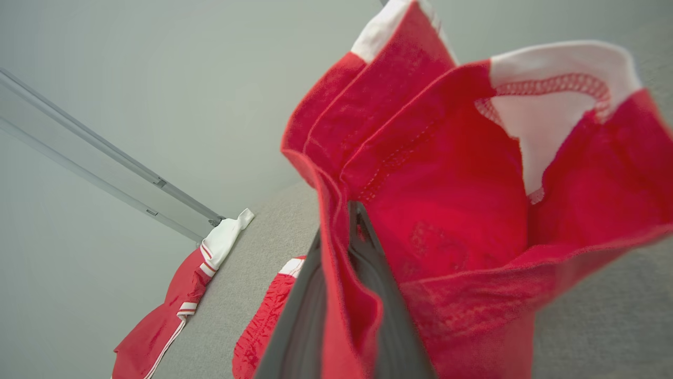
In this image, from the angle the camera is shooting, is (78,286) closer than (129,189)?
Yes

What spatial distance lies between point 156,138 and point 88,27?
319 mm

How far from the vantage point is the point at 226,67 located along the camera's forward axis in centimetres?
59.2

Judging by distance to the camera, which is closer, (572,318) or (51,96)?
(572,318)

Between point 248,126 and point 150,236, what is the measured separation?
1.758 ft

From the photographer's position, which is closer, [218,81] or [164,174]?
[218,81]

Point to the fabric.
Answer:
[447, 210]

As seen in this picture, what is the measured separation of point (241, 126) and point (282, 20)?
0.30 metres

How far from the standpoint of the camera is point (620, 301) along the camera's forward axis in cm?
11.9

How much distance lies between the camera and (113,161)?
845mm

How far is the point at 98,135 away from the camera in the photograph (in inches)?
32.25

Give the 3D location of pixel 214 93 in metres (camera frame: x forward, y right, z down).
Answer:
(0.647, -0.309, -0.239)

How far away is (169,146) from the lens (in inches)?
31.95

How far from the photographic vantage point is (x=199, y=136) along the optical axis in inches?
29.90

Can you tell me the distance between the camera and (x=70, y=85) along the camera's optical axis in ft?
2.29

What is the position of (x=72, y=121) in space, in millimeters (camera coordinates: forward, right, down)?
(780, -835, -210)

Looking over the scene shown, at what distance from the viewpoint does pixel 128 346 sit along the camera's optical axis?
41.1 cm

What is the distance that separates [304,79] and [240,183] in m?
0.46
